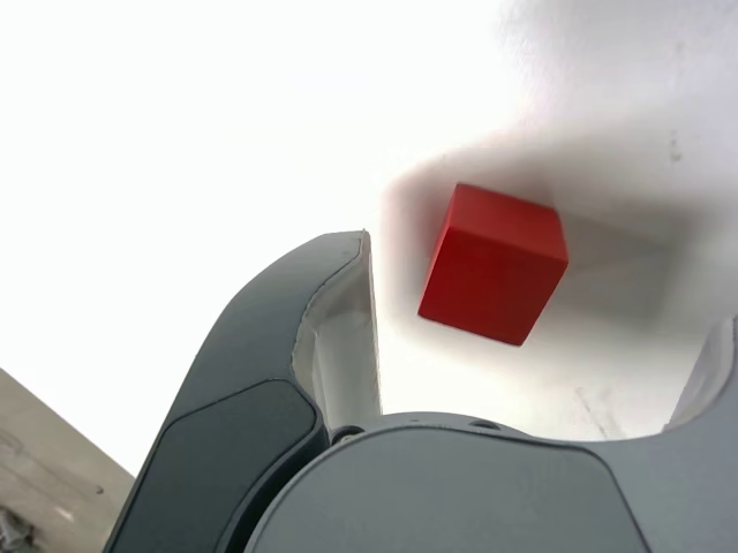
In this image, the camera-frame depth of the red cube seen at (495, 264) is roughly 14.9 cm.
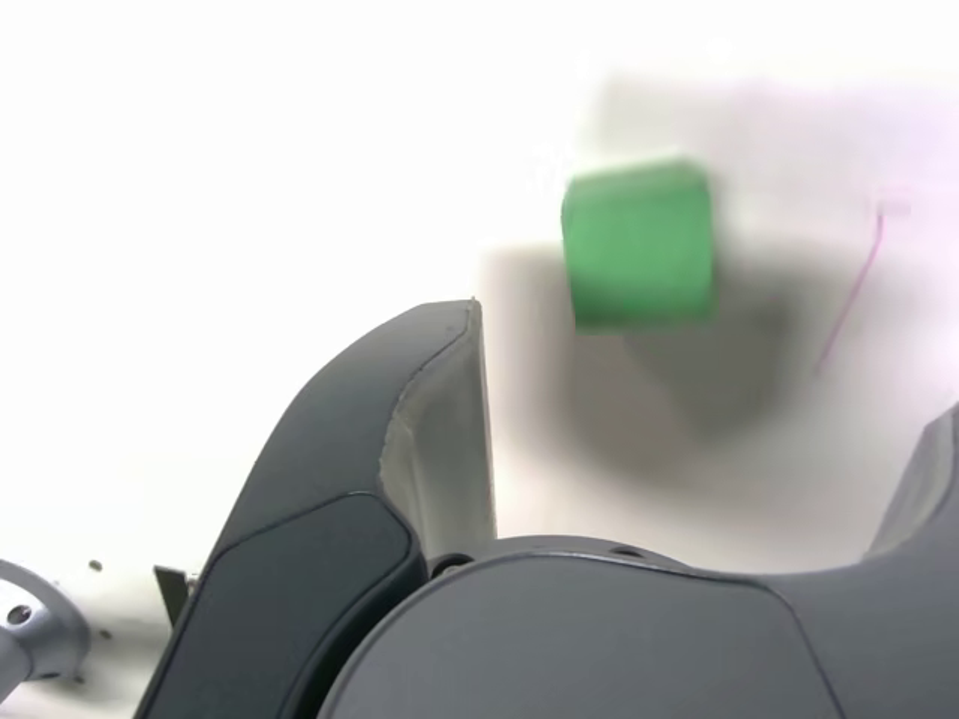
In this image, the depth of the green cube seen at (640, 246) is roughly 16.3 cm.
